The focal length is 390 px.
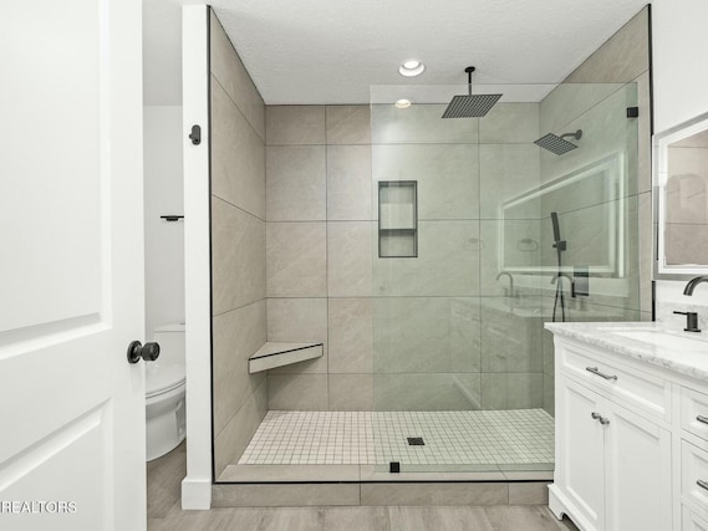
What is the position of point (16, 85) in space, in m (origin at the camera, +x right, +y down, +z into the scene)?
(-0.58, -0.31, 0.68)

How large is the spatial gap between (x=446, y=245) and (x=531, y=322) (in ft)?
2.09

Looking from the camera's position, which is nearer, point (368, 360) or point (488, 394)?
point (488, 394)

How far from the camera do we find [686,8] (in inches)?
65.3

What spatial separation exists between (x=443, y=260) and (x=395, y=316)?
40 centimetres

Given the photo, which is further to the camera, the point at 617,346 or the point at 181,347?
the point at 181,347

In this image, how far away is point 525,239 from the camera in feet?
6.61

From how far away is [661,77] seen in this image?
181 centimetres

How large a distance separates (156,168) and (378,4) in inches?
80.3

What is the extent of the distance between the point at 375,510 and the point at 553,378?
44.3 inches

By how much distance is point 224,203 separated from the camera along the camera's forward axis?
81.7 inches

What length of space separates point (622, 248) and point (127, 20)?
2.26 metres

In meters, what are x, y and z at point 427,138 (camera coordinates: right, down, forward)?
(0.38, -0.66, 1.99)

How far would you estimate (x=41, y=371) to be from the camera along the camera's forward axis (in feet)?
2.40

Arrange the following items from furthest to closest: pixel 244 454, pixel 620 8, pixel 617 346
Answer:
pixel 244 454, pixel 620 8, pixel 617 346

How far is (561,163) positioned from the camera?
79.7 inches

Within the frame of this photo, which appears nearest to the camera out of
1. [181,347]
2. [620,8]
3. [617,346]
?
[617,346]

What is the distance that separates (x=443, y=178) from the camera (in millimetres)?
1997

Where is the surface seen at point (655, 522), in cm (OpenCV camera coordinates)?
(95, 82, 120)

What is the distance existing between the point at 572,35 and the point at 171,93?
8.66 ft

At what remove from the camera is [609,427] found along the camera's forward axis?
142 centimetres

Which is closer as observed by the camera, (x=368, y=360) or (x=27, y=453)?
(x=27, y=453)

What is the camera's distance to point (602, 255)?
78.6 inches
